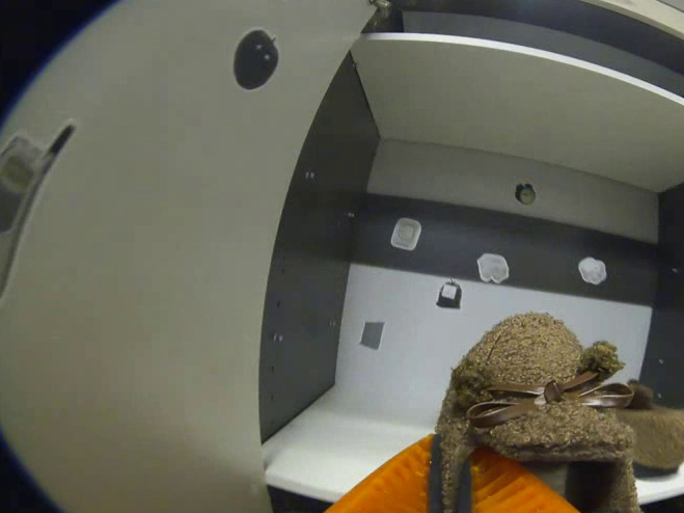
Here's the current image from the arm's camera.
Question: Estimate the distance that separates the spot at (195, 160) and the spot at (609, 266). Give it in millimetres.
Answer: ~506 millimeters.

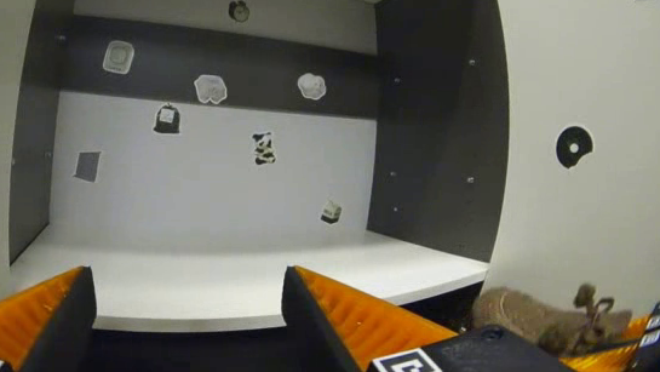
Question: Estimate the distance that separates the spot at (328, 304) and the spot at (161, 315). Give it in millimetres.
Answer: ~172 millimeters.

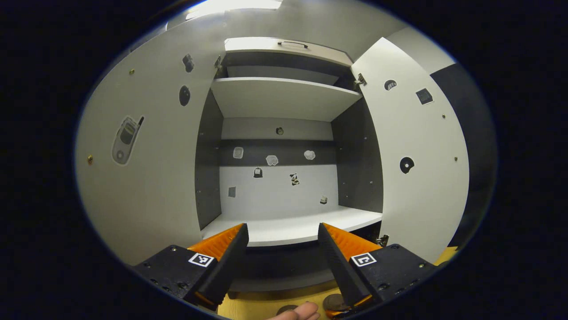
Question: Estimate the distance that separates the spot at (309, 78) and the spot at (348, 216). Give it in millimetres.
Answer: ~596 millimeters.

